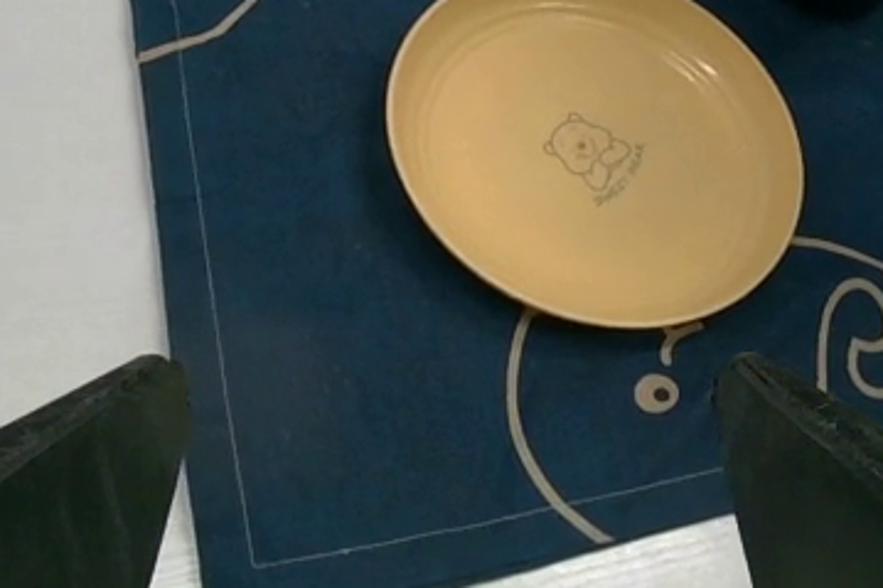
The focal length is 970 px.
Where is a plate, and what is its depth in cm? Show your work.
Location: (593, 139)
Endpoints: (400, 47), (788, 241)
Apparent size = √((788 - 400)² + (241 - 47)²) = 434 px
Real size ≈ 19.9 cm
Depth = focal length · real size / apparent size = 970 · 19.9 / 434 = 44.5 cm
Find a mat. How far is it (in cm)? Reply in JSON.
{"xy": [313, 394], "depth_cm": 38.4}
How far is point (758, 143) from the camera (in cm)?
47.5
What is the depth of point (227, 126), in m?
0.430
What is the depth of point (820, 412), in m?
0.112
